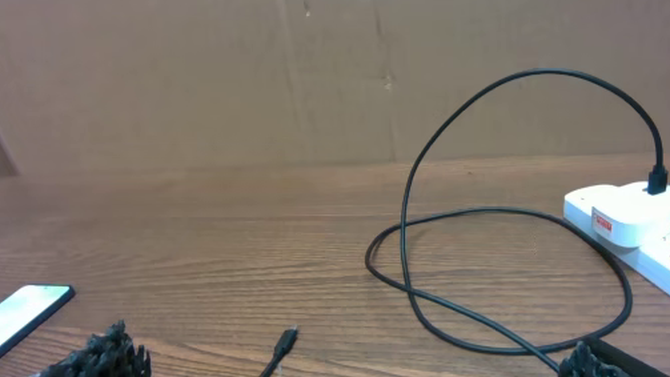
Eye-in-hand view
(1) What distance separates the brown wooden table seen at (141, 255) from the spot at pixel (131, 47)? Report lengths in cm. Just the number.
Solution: 37.1
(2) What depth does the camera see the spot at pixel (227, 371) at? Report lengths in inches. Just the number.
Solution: 13.3
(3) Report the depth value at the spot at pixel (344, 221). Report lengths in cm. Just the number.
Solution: 51.3
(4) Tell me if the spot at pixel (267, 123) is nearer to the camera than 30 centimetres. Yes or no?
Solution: No.
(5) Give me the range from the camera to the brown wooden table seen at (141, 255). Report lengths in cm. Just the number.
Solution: 53.6
